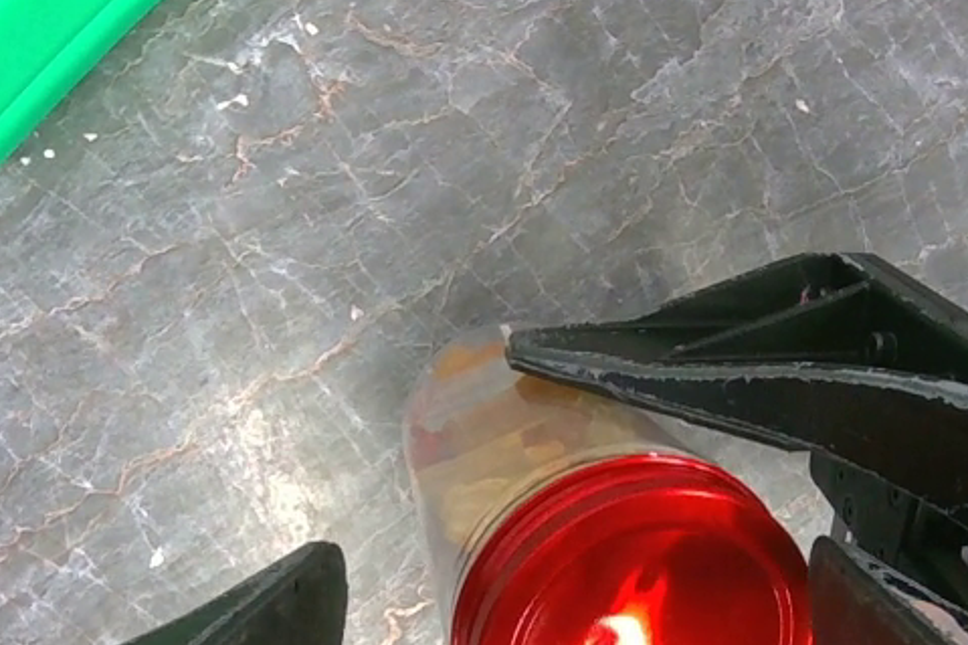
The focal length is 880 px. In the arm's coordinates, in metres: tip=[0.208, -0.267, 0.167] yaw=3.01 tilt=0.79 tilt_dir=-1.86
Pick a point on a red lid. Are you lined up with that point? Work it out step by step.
Red lid: pixel (631, 641)
Going straight down, the gripper lands at: (572, 562)
Error right in the image ≈ 0.009 m
Error up in the image ≈ -0.013 m
Image right, in the arm's axes = (cos(yaw), sin(yaw)) = (cos(3.01), sin(3.01)) = (-0.991, 0.131)
Image up, in the arm's axes = (-sin(yaw), cos(yaw)) = (-0.131, -0.991)
Move = error right × image right + error up × image up = 0.009 × (-0.991, 0.131) + (-0.013) × (-0.131, -0.991) = (-0.007, 0.014) m
Goal = tip + move = (0.208, -0.267) + (-0.007, 0.014) = (0.201, -0.253) m
Distance to move = √((-0.007)² + 0.014²) = 0.016 m
Lined up (within 0.02 m)? 0.016 < 0.02, so yes
